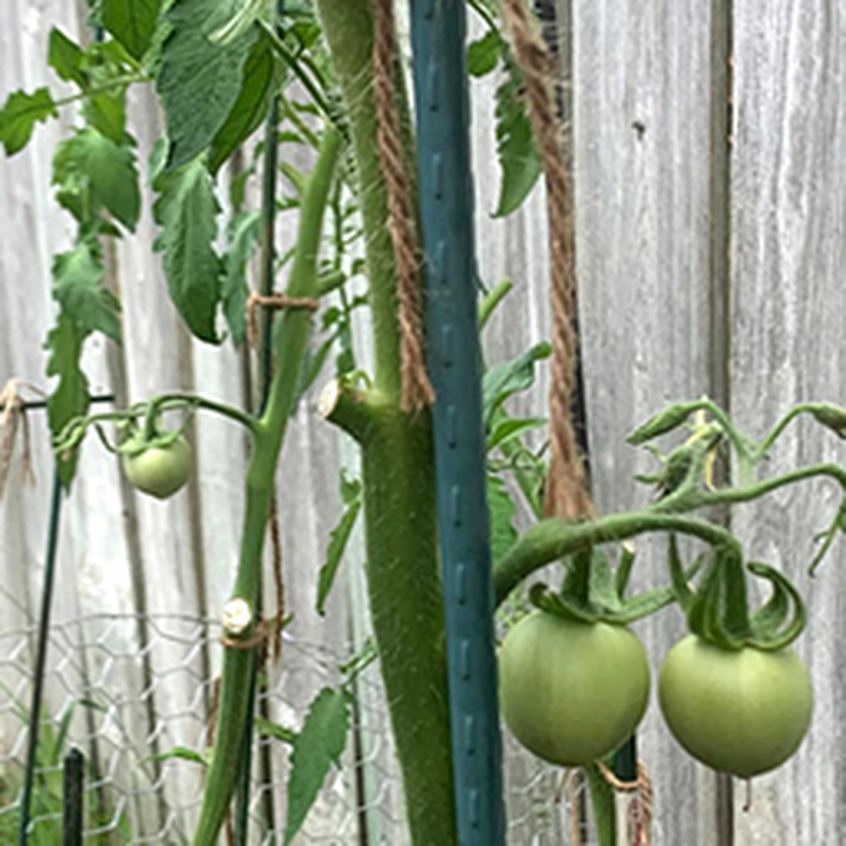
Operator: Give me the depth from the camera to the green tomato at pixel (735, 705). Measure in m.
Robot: Roughly 0.902 m.
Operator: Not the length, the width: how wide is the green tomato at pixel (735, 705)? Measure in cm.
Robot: Roughly 5.1 cm.
